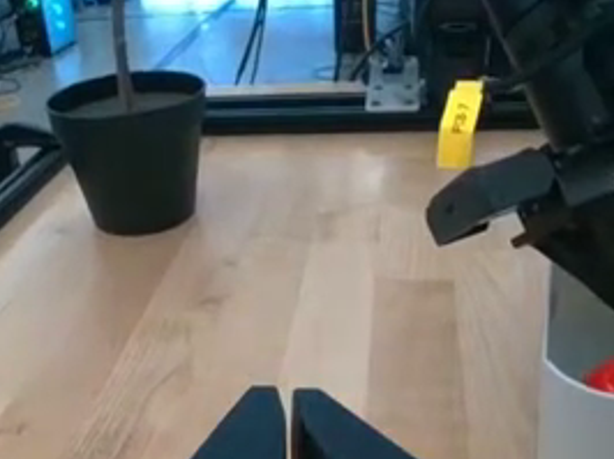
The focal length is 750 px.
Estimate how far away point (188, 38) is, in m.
4.666
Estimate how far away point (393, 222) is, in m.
0.550
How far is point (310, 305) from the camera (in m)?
0.462
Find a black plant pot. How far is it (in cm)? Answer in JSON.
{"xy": [132, 148], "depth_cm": 51.8}
